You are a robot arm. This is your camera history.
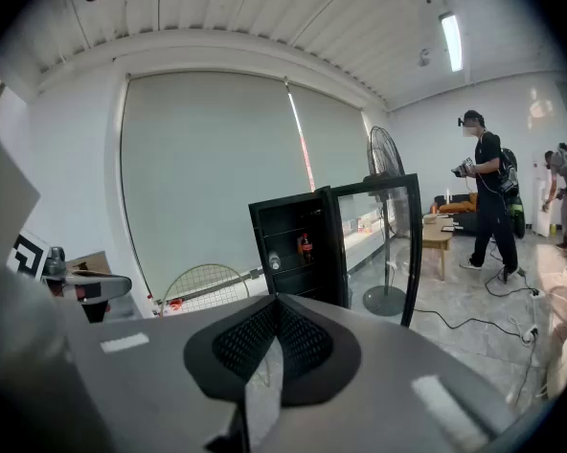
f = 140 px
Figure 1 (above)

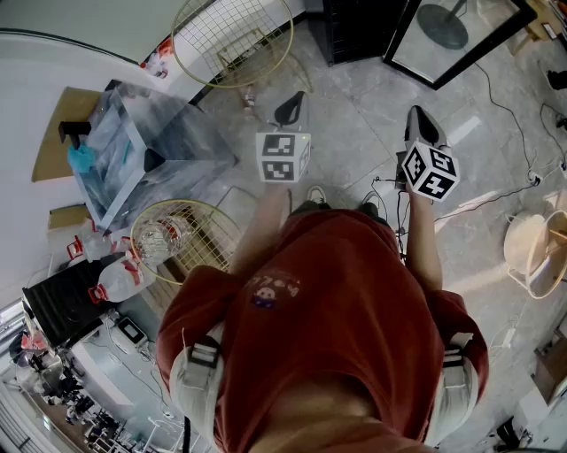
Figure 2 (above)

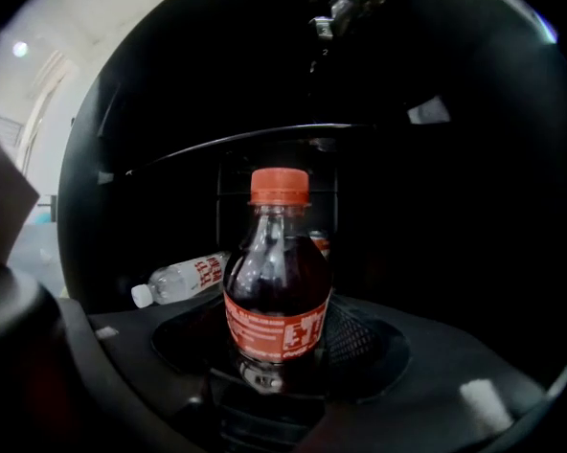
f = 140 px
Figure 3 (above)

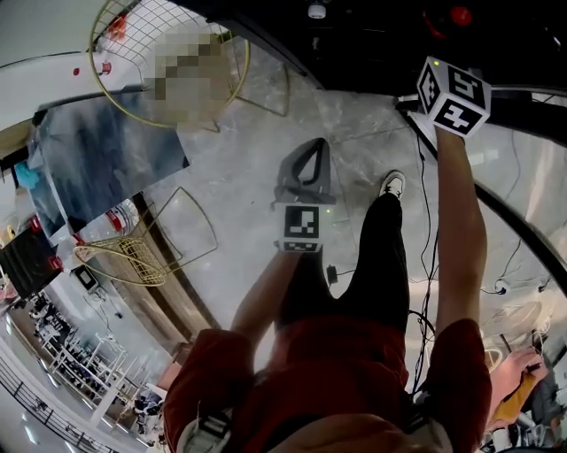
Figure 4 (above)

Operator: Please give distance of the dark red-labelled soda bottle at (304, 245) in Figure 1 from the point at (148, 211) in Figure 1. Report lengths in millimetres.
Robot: 1178 mm
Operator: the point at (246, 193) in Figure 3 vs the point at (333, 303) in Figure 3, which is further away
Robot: the point at (246, 193) in Figure 3
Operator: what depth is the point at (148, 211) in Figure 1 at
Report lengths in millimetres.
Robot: 863 mm
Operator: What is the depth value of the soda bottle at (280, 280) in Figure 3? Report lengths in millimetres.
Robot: 60 mm
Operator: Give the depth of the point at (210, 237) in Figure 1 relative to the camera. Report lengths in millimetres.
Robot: 1119 mm
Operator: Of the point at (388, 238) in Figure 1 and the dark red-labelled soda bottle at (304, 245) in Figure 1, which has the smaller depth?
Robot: the point at (388, 238) in Figure 1
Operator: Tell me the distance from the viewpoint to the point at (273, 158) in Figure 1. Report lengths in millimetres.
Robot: 1356 mm
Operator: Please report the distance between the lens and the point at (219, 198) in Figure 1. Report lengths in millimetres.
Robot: 1138 mm
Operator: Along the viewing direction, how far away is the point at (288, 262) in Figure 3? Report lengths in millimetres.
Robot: 62 mm
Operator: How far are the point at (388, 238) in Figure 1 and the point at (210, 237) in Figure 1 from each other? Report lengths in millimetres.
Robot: 1223 mm
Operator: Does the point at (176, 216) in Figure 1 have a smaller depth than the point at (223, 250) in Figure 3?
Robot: no
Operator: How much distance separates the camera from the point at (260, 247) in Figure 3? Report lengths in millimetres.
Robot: 64 mm
